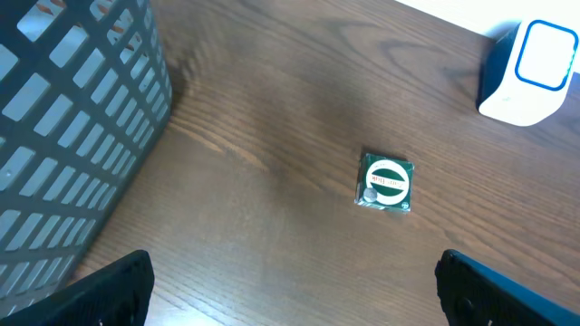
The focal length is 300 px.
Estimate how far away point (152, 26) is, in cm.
23.9
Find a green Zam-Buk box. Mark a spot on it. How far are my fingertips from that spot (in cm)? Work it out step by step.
Where the fingertips would meet: at (289, 267), depth ≈ 9.5 cm
Green Zam-Buk box: at (385, 173), depth ≈ 36.7 cm
Ahead = object depth - fingertip depth = 36.7 - 9.5 = 27.2 cm
Right of the fingertips ≈ 11.7 cm
Down from the fingertips ≈ -2.2 cm
Total distance = √(ahead² + right² + down²) = √(27.2² + 11.7² + (-2.2)²) = 29.7 cm
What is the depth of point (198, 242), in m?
0.345
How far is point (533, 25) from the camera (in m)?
0.383
